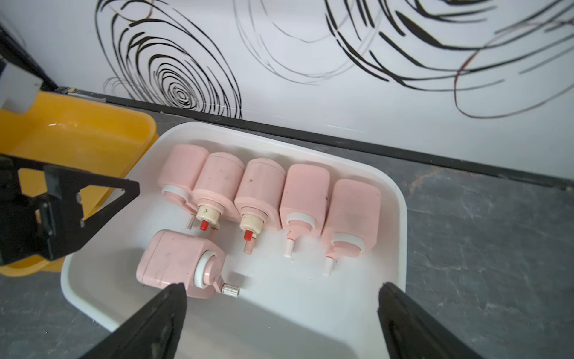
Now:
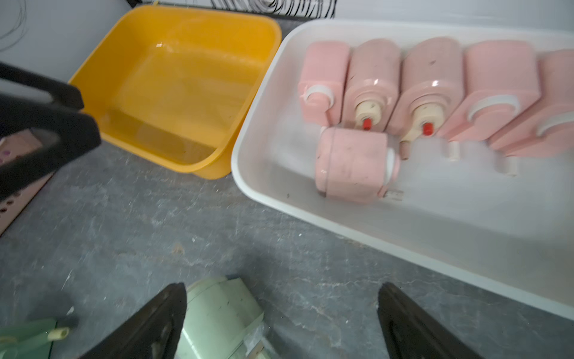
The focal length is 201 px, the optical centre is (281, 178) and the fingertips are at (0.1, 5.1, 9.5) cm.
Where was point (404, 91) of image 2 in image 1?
[234, 199]
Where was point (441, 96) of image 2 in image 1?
[255, 209]
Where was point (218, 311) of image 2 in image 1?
out of view
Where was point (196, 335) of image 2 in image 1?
out of view
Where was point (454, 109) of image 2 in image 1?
[278, 216]
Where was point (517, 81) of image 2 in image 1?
[309, 203]
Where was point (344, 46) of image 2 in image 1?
[203, 152]
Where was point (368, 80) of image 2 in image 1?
[201, 190]
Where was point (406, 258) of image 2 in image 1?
out of view
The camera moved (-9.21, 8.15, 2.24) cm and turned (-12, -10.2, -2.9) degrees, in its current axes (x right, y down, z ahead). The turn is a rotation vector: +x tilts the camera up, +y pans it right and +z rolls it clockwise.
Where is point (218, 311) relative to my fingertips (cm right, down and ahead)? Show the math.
Match in image 1: out of view, so can't triangulate
Estimated depth ≈ 17.4 cm
Right of the camera ≈ -5.4 cm
Down from the camera ≈ 10.8 cm
From the fingertips = (right, down, depth) - fingertips = (-5.4, 10.8, 17.4) - (0.1, 5.1, 9.5) = (-5.5, 5.7, 7.9) cm
Between the fingers? no
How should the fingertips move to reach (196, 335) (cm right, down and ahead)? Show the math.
Match in image 1: out of view, so can't triangulate
Estimated depth ≈ 16.1 cm
Right of the camera ≈ -6.8 cm
Down from the camera ≈ 11.8 cm
From the fingertips = (right, down, depth) - fingertips = (-6.8, 11.8, 16.1) - (0.1, 5.1, 9.5) = (-6.9, 6.7, 6.6) cm
Between the fingers? no
